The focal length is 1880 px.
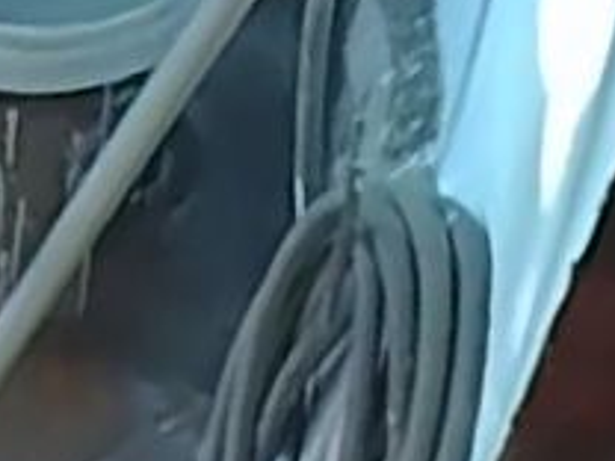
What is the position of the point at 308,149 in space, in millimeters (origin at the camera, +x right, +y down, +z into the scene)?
(1, -59, 1379)

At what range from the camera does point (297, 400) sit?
137.4cm

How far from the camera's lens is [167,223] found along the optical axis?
1.808 m

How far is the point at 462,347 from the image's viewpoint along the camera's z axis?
3.614 ft

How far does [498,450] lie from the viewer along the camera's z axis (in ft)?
3.396

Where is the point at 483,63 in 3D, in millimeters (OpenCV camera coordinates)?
(119, -113, 1284)

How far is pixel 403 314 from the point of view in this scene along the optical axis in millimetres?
1130

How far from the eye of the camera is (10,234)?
1601 millimetres

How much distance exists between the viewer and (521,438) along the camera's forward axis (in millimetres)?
1022

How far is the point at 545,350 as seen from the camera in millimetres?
967

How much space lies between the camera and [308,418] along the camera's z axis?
53.98 inches
